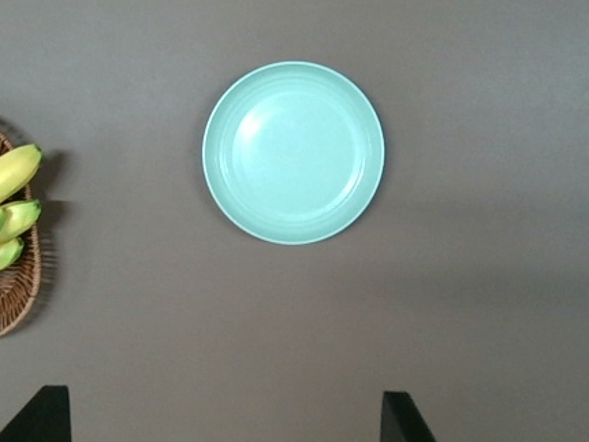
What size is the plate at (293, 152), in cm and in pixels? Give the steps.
True size ~ 19.9 cm
Edges: (293, 62), (293, 244)
Apparent size = 244 - 62 = 182 px
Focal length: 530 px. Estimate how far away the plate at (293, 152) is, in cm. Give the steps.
Depth = focal length * true size / apparent size = 530 * 19.9 / 182 = 58.0 cm
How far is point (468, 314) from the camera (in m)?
0.624
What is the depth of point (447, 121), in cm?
59.1
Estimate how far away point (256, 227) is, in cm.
60.0
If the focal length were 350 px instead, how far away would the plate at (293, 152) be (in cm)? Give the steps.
Depth = focal length * true size / apparent size = 350 * 19.9 / 182 = 38.3 cm
